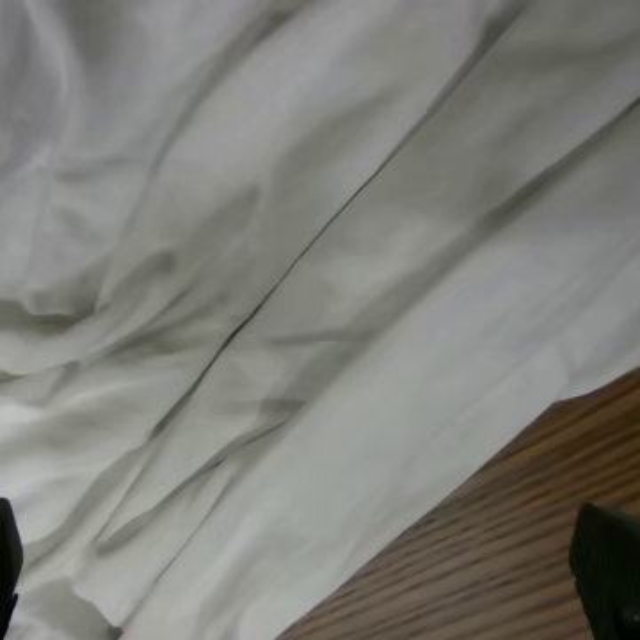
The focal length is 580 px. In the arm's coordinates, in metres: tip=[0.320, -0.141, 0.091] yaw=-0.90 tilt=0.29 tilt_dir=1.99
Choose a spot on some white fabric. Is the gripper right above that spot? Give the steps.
White fabric: pixel (192, 278)
Going straight down, the gripper lands at: (395, 322)
Error right in the picture ≈ -0.072 m
Error up in the picture ≈ 0.007 m
Picture right, in the arm's axes = (cos(yaw), sin(yaw)) = (cos(-0.90), sin(-0.90)) = (0.622, -0.783)
Picture up, in the arm's axes = (-sin(yaw), cos(yaw)) = (0.783, 0.622)
Move = error right * picture right + error up * picture up = -0.072 * (0.622, -0.783) + 0.007 * (0.783, 0.622) = (-0.039, 0.061) m
New position = tip + move = (0.320, -0.141) + (-0.039, 0.061) = (0.281, -0.080) m
Distance to move = sqrt((-0.039)^2 + 0.061^2) = 0.072 m
Lined up (within 0.02 m)? 0.072 >= 0.02, so no
